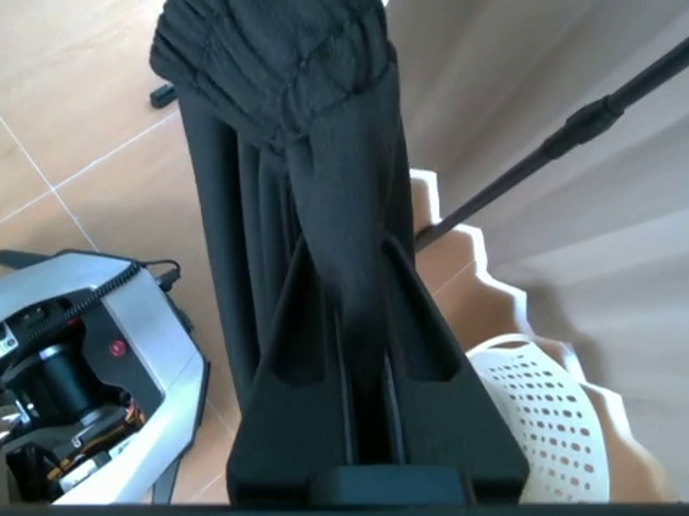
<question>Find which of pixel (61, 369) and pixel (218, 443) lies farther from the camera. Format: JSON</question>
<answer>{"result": "pixel (218, 443)"}</answer>
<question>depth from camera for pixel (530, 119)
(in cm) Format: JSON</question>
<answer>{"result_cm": 85.5}</answer>
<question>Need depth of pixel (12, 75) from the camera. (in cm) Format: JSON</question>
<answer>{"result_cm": 113.5}</answer>
